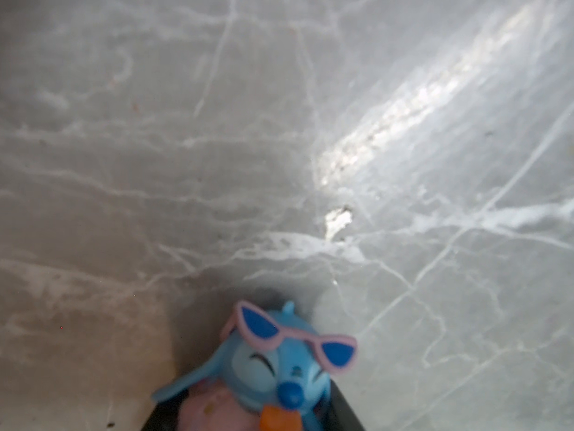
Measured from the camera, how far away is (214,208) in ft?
0.22

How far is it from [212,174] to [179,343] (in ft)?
0.16

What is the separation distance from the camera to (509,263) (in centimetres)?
9.0

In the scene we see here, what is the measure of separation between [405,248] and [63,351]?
0.314ft

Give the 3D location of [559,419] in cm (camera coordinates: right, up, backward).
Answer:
(10.8, -7.6, -13.6)

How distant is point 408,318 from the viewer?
0.09 m

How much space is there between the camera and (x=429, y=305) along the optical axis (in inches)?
3.67

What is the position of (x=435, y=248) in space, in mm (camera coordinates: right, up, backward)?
(37, -8, -83)

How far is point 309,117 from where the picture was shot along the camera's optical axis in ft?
0.20

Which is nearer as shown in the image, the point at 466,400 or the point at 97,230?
the point at 97,230

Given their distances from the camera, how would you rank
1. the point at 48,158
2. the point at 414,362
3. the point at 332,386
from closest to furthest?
the point at 48,158, the point at 332,386, the point at 414,362

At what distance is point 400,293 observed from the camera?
0.09m

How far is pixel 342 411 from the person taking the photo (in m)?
0.08

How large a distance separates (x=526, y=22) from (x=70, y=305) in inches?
4.43

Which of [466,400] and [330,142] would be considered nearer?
[330,142]

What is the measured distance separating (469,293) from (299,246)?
5.2 centimetres

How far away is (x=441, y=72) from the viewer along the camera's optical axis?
62mm

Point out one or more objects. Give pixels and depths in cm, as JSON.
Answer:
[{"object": "blue toy", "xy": [267, 394], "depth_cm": 6.7}]
